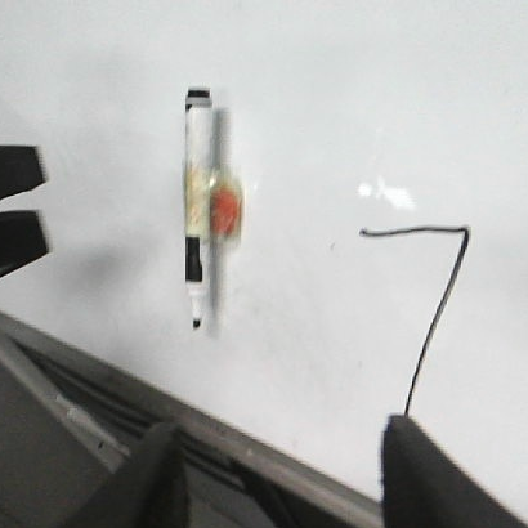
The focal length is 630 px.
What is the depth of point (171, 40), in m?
0.41
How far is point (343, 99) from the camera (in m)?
0.33
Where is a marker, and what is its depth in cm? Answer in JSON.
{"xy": [197, 106], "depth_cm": 36.0}
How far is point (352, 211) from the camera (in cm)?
33.2
